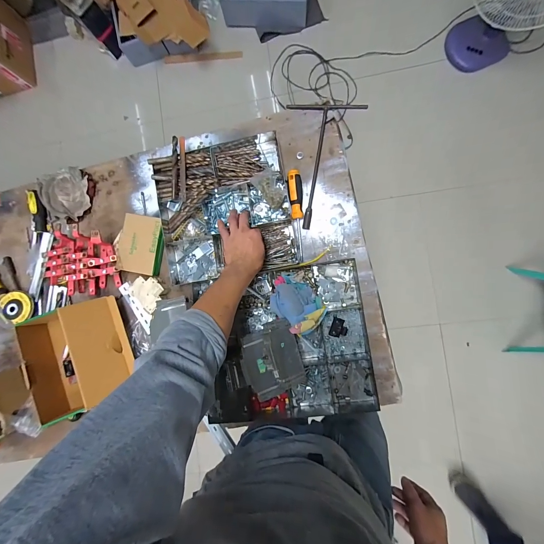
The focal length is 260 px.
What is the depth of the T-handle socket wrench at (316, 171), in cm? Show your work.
Edges: (302, 104), (307, 230)
Physical size across the line of sight ≈ 28.7 cm
Size in pixels = √((307 − 302)² + (230 − 104)²) = 126 px
Depth = focal length × physical size / size in pixels = 260 × 28.7 / 126 = 59.2 cm
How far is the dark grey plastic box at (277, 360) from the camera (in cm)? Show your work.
Edges: (256, 331), (286, 391)
Physical size across the line of sight ≈ 13.2 cm
Size in pixels = √((286 − 256)² + (391 − 331)²) = 67 px
Depth = focal length × physical size / size in pixels = 260 × 13.2 / 67 = 51.2 cm
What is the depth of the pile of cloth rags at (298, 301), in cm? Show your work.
Edges: (274, 279), (317, 326)
Physical size across the line of sight ≈ 13.3 cm
Size in pixels = √((317 − 274)² + (326 − 279)²) = 64 px
Depth = focal length × physical size / size in pixels = 260 × 13.3 / 64 = 54.0 cm
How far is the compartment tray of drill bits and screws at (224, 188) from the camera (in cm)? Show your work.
Edges: (175, 136), (204, 281)
Physical size across the line of sight ≈ 34.0 cm
Size in pixels = √((204 − 175)² + (281 − 136)²) = 148 px
Depth = focal length × physical size / size in pixels = 260 × 34.0 / 148 = 59.7 cm
